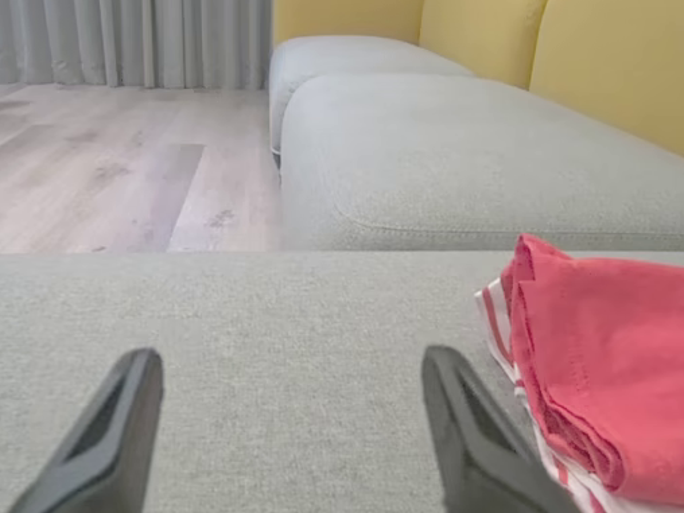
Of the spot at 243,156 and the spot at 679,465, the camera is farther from the spot at 243,156.
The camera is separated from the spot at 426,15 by 266 cm.
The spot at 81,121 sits 263 cm from the camera.
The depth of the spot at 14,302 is 37 cm.
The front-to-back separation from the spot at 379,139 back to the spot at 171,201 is 83 cm.
